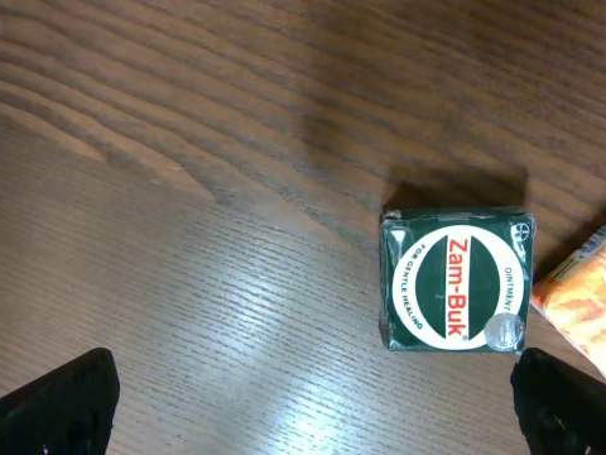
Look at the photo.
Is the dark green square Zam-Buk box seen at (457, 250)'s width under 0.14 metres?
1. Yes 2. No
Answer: 1
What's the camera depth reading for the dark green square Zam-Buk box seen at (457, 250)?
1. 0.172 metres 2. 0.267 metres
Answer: 1
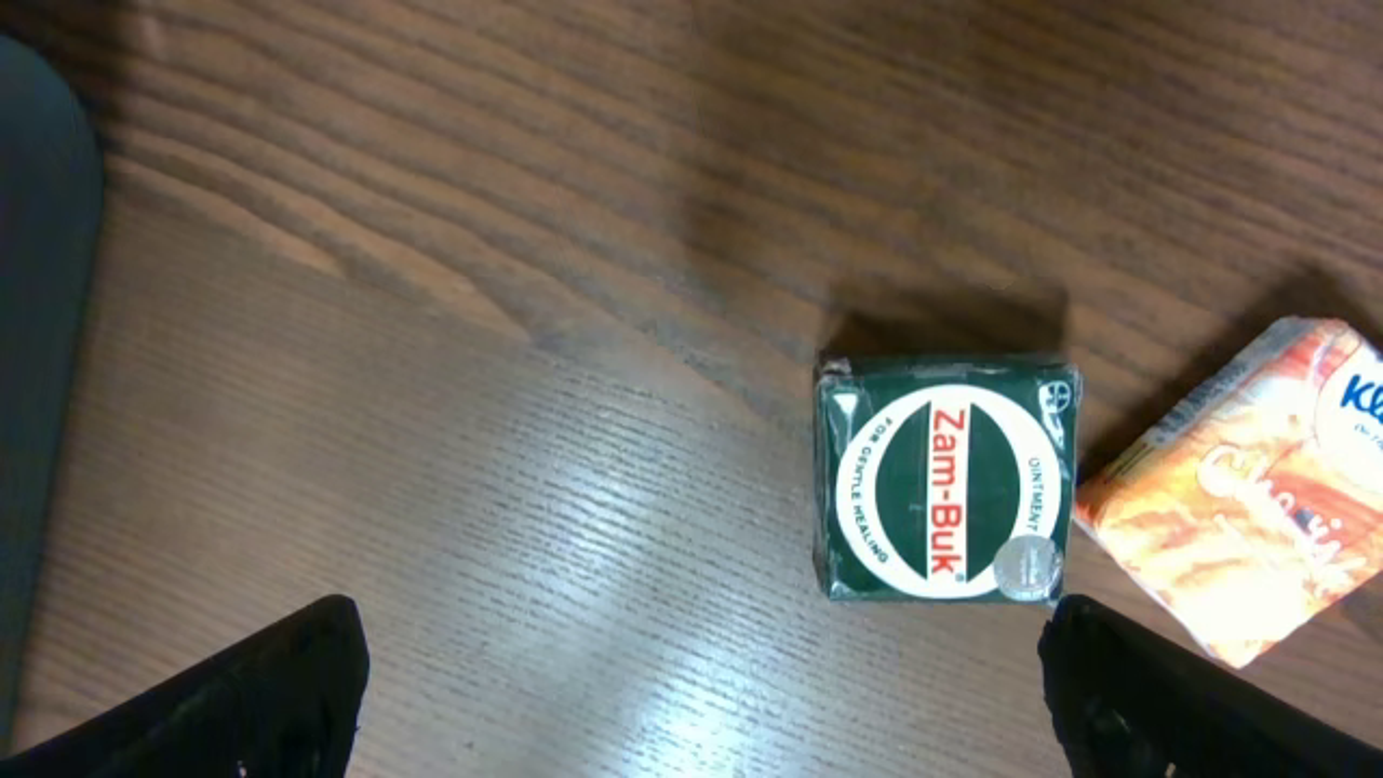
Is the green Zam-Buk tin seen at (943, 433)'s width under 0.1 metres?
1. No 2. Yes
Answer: 2
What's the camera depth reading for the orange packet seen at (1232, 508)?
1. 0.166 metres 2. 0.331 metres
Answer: 1
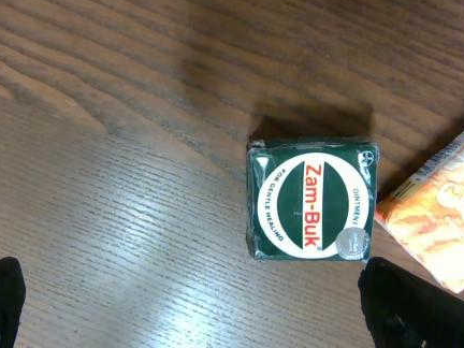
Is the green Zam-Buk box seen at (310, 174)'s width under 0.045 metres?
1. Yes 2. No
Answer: 2
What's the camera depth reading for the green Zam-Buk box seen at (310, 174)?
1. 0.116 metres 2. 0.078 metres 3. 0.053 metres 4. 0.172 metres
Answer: 4
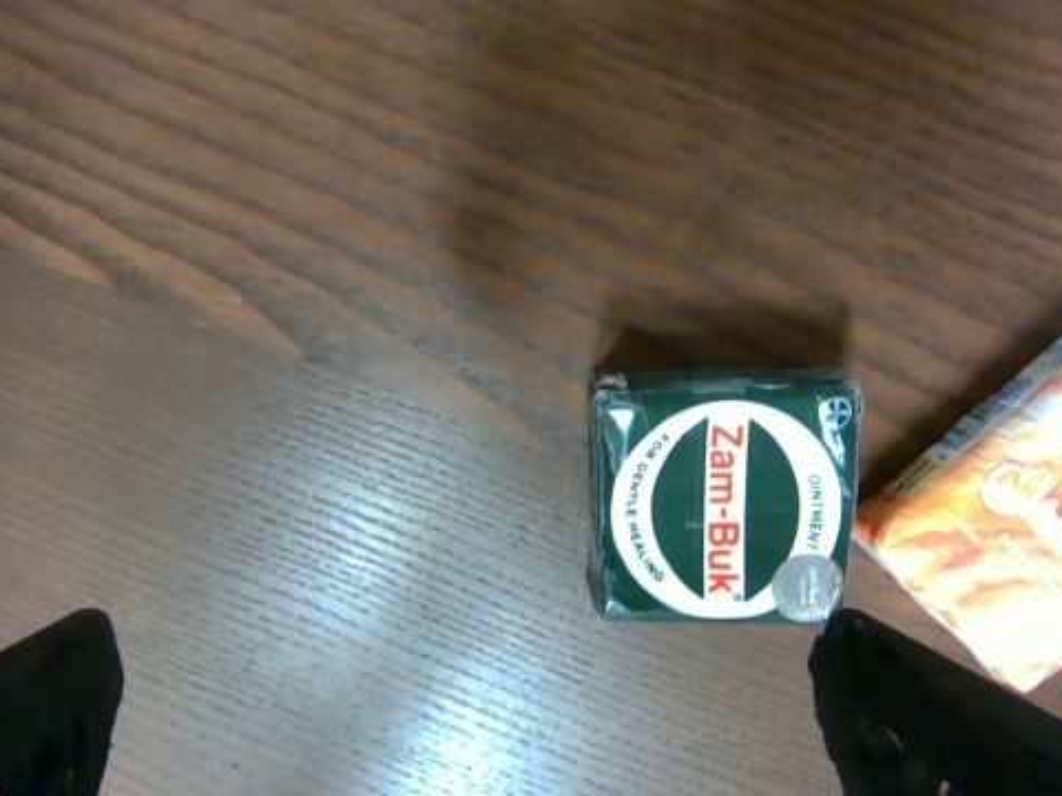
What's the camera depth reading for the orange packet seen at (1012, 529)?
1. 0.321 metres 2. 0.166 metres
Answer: 2
